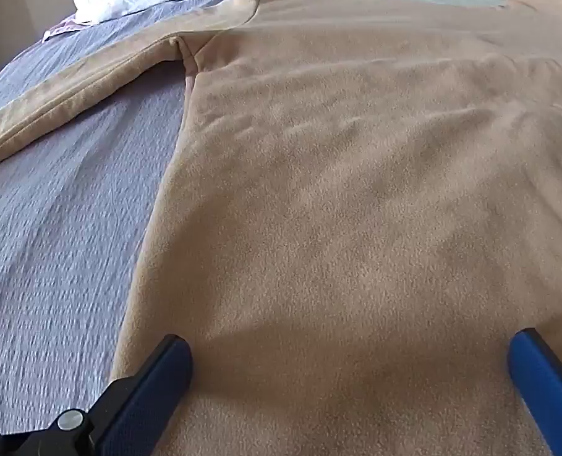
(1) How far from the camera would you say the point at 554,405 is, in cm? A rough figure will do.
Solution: ~7 cm
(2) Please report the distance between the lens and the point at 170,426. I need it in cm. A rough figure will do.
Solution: ~10 cm
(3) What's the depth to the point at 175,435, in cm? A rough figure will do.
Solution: ~10 cm
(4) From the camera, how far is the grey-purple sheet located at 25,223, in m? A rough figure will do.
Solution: ~0.18 m
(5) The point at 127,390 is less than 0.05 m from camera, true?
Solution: no
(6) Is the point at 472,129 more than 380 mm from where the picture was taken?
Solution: no
